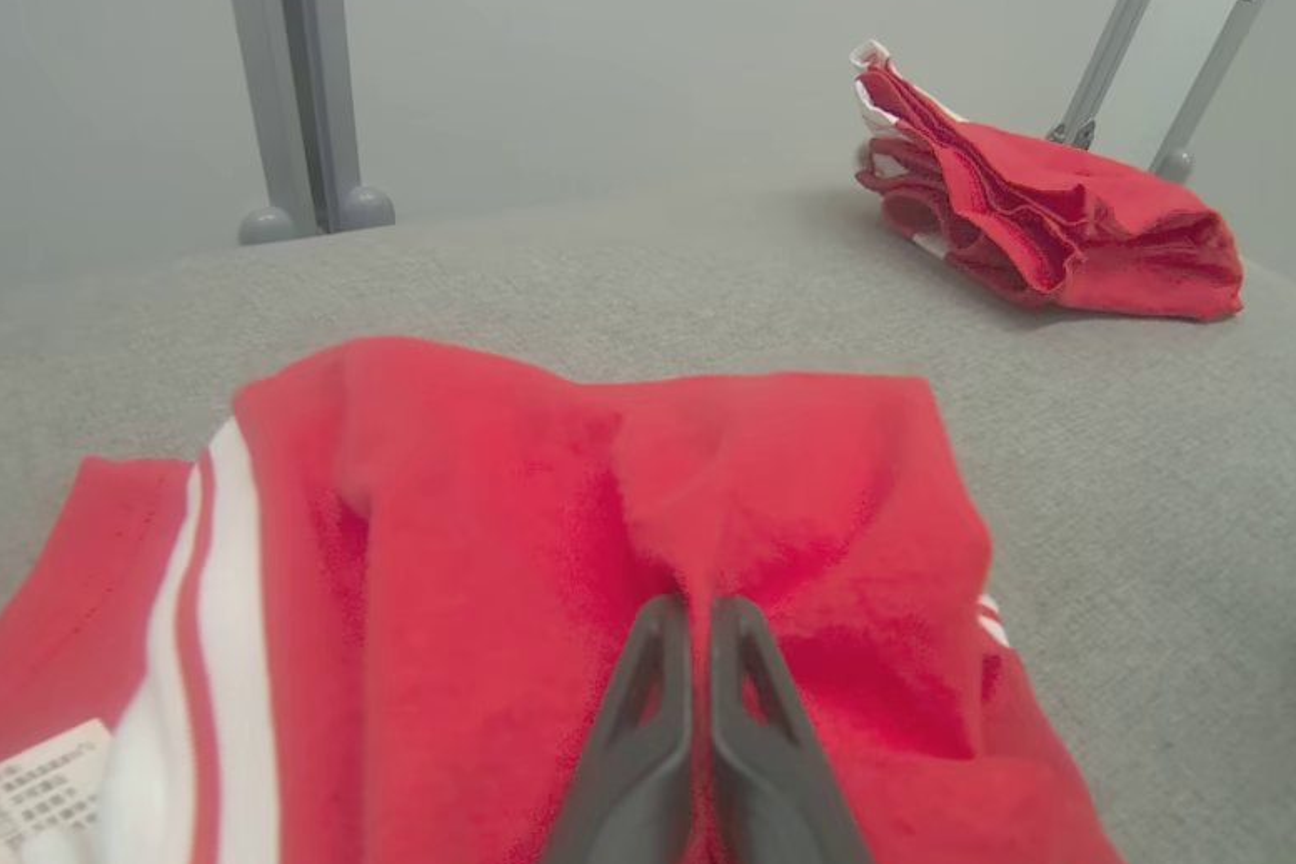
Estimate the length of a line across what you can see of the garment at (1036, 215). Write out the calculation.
Real size ~ 19.5 cm
Opposite edges: (868, 137), (1238, 310)
Apparent size = sqrt((1238 - 868)**2 + (310 - 137)**2) = 408 px
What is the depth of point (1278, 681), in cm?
22.6
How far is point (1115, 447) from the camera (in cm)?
28.6
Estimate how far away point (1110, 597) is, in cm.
23.0
